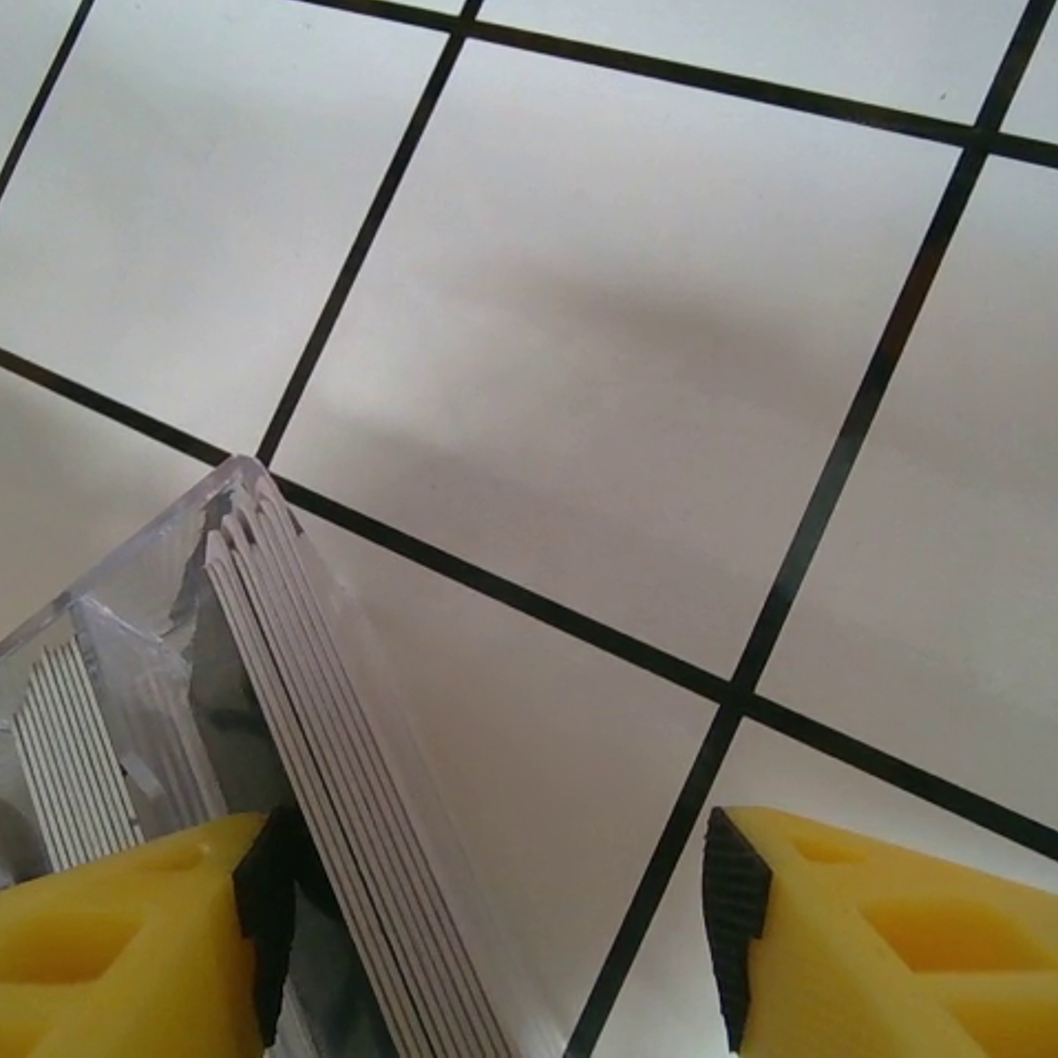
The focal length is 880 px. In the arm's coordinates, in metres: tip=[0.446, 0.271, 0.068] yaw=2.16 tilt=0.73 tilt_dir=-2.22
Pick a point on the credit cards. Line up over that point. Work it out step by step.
Credit cards: at (339, 749)
Spot straight below the gripper: (591, 813)
Error right in the picture ≈ -0.015 m
Error up in the picture ≈ 0.011 m
Picture right, in the arm's axes = (cos(yaw), sin(yaw)) = (cos(2.16), sin(2.16)) = (-0.556, 0.831)
Picture up, in the arm's axes = (-sin(yaw), cos(yaw)) = (-0.831, -0.556)
Move = error right * picture right + error up * picture up = -0.015 * (-0.556, 0.831) + 0.011 * (-0.831, -0.556) = (-0.001, -0.019) m
Goal = tip + move = (0.446, 0.271) + (-0.001, -0.019) = (0.445, 0.252) m
Distance to move = sqrt((-0.001)^2 + (-0.019)^2) = 0.019 m
Already lined up (within 0.02 m)? 0.019 < 0.02, so yes
